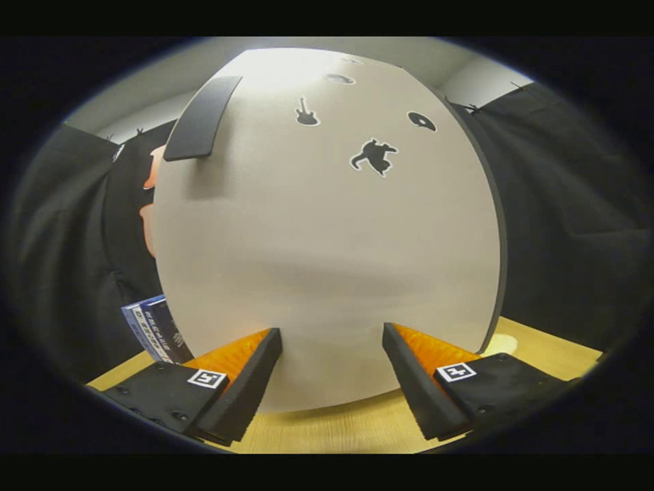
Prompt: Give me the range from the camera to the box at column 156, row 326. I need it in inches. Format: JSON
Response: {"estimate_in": 12.6}

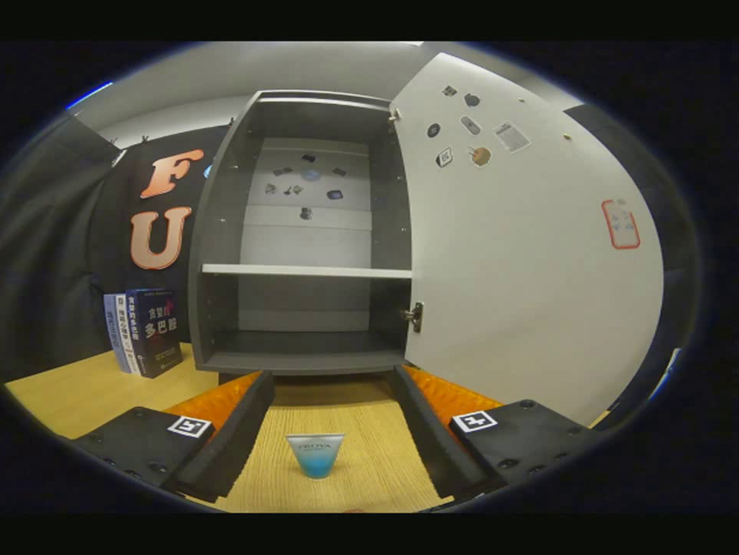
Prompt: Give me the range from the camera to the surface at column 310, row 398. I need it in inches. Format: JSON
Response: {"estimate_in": 18.0}

